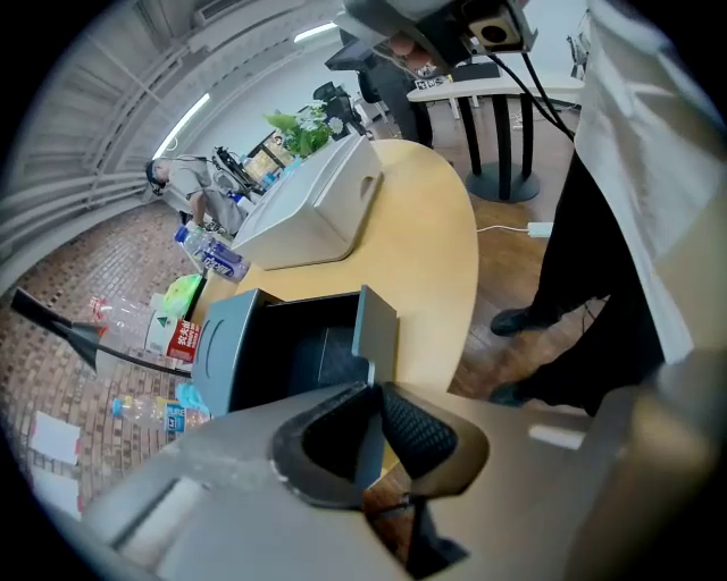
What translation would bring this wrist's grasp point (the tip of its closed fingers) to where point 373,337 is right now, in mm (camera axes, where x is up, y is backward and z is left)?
(23, -1, 4)

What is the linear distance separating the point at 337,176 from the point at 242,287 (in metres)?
0.37

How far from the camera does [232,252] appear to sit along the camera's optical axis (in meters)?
0.38

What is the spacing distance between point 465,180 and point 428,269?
1968 mm

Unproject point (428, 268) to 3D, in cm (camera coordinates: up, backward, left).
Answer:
(2.2, -14.9, -5.6)

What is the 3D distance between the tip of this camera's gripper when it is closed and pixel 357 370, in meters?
0.03

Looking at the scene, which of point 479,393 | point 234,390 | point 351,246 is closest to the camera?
point 234,390

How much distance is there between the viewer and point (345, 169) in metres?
0.18

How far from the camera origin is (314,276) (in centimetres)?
23.2

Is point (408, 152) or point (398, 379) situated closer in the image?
point (398, 379)

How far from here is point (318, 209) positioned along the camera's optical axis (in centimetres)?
16.0

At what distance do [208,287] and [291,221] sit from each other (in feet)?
1.23

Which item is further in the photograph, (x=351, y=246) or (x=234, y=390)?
(x=351, y=246)

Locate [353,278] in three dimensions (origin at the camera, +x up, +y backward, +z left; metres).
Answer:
(0.016, -0.191, 0.015)

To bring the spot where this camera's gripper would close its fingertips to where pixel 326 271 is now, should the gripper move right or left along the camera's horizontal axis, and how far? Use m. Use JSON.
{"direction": "left", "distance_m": 0.061}

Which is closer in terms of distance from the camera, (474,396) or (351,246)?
(351,246)

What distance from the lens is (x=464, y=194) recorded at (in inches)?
6.45

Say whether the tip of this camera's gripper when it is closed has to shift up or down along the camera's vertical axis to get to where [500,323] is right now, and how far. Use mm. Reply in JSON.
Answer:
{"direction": "down", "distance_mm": 123}

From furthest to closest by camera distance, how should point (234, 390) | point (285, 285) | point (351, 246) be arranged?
point (285, 285)
point (351, 246)
point (234, 390)

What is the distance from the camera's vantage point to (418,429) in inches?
2.75

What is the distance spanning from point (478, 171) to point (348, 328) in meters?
2.15

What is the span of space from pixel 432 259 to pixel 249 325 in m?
0.18

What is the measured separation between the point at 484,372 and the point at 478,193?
1.51 meters

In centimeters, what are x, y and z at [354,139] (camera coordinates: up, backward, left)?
(22.2, -19.8, 1.7)

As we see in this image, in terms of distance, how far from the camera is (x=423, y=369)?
4.53 inches

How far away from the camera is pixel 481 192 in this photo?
1.29m

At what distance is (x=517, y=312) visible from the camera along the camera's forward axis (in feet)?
2.41
